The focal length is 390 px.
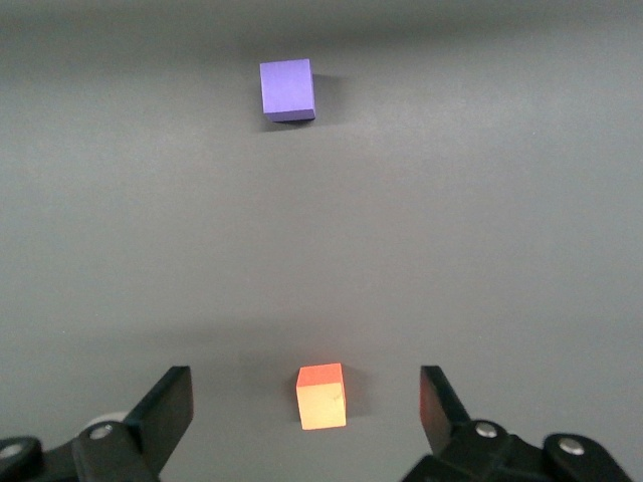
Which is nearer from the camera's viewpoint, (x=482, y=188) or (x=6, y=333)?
(x=482, y=188)

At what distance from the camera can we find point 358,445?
0.586 metres

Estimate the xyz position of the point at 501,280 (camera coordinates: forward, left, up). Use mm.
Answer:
(548, -251, -54)

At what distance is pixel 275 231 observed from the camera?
0.550m

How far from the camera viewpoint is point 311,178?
1.771 feet

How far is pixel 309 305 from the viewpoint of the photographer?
56.2 centimetres

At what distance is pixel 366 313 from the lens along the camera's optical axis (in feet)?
1.838

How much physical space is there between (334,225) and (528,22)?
37.1 centimetres

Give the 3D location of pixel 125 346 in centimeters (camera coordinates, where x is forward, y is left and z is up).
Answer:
(57.9, 29.9, -15.7)

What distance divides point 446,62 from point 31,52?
1.865 ft

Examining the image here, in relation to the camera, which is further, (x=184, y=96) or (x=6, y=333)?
(x=6, y=333)

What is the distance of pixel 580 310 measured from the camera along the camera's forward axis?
0.549 meters

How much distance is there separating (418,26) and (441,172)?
19.5 centimetres

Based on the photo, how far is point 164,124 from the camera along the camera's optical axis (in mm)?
538

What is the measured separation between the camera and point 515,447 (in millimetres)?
103

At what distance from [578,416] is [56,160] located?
84.3 cm

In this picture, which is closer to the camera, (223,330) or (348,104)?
(348,104)

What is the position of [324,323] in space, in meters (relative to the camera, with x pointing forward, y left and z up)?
(0.564, 0.000, -0.118)

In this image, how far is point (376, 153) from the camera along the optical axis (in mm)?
533

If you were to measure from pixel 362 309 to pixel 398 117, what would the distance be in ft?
0.892

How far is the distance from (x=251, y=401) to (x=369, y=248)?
29.0cm
